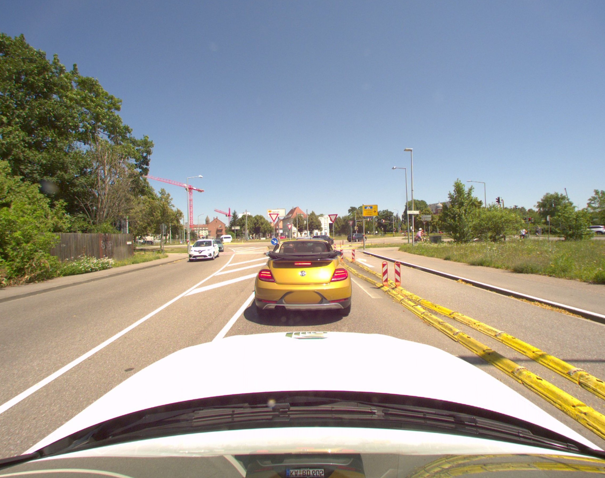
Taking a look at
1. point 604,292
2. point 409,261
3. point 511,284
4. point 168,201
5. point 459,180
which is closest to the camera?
point 604,292

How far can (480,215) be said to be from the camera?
24.1 metres

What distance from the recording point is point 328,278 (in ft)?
14.8

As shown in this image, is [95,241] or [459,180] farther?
[459,180]

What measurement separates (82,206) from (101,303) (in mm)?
15360

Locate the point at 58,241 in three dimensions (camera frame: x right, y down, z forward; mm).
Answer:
(-10341, 113, 10942)

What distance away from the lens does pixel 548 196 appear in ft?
236

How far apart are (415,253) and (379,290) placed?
11.0 metres

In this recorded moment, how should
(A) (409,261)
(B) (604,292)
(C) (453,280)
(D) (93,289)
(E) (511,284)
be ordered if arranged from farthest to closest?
(A) (409,261) → (D) (93,289) → (C) (453,280) → (E) (511,284) → (B) (604,292)

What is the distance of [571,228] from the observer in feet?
75.8

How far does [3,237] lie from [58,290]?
3183mm

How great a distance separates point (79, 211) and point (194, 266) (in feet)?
41.2

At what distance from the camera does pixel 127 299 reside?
7.10m

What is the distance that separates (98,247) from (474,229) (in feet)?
93.0

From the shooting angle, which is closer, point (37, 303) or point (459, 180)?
point (37, 303)

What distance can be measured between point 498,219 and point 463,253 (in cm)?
1392

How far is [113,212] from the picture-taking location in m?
17.7

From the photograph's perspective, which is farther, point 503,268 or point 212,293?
point 503,268

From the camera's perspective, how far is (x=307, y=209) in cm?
7643

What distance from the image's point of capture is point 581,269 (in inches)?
287

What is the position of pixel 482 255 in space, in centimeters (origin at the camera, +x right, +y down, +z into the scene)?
(751, 65, 1073)

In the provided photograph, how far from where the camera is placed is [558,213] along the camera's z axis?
23.8 metres

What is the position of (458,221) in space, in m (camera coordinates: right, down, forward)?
(13.90, -1.57, 22.86)
